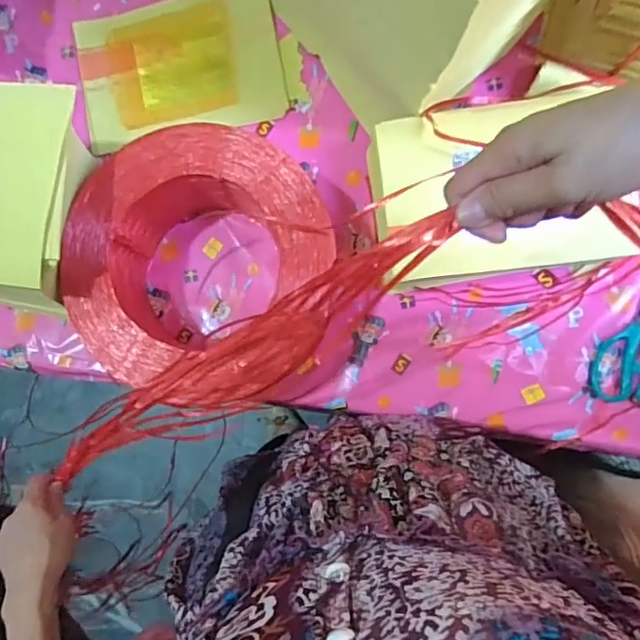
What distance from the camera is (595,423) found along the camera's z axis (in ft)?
2.02

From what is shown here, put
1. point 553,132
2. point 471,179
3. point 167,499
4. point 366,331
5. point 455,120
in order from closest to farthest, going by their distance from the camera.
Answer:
point 553,132, point 471,179, point 455,120, point 366,331, point 167,499

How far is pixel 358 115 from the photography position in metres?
0.64

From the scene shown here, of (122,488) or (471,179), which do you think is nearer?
(471,179)

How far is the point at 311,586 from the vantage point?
0.27m

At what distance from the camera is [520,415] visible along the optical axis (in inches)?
24.32

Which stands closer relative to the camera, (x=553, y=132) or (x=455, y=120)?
(x=553, y=132)

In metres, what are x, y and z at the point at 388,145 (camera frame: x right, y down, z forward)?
(0.066, -0.172, 0.566)

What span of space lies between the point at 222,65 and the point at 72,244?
0.945ft

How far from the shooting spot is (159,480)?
1.33 meters

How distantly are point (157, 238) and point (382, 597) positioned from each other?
0.46 meters

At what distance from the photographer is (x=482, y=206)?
32.3cm

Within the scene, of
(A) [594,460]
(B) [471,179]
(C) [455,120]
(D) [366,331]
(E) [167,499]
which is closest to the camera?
(B) [471,179]

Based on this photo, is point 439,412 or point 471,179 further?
point 439,412

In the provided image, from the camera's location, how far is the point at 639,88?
27.0cm

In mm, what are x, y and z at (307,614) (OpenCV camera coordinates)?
(-6, 135, 243)

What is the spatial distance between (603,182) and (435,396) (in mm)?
365

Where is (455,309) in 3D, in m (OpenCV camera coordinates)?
(0.147, -0.010, 0.624)

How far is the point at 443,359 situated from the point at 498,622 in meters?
0.43

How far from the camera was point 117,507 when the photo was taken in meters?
1.33

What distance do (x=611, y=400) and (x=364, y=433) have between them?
29.0cm

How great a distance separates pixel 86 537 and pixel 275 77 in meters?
1.20

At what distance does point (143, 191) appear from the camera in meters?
0.53
